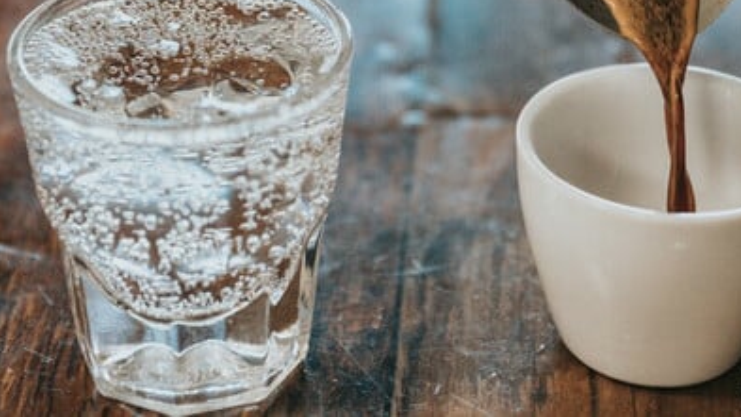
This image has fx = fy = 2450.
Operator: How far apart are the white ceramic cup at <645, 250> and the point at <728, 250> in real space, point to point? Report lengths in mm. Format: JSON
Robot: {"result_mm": 19}
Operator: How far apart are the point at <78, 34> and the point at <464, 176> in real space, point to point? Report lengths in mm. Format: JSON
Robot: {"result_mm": 139}
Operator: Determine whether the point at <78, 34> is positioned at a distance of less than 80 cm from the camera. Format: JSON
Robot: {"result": true}
